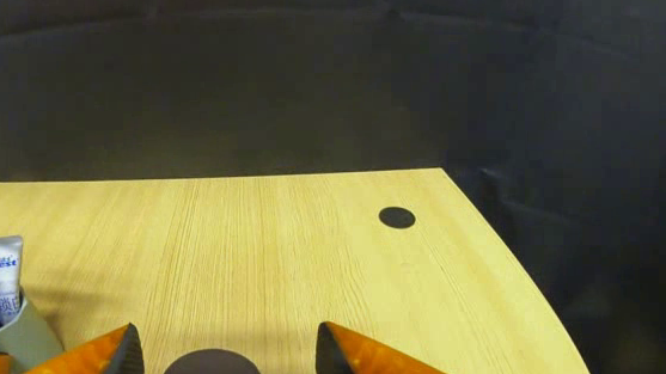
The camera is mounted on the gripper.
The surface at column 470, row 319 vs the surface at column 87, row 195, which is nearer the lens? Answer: surface at column 470, row 319
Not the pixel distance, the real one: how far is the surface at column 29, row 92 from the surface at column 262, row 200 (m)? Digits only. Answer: 0.430
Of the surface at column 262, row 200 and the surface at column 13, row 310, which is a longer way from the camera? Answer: surface at column 262, row 200
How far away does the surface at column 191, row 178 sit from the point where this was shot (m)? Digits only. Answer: 0.602
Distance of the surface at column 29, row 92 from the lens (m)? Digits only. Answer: 0.441
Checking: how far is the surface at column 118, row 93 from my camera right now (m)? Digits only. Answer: 0.478
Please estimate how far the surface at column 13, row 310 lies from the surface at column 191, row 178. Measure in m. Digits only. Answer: 0.408
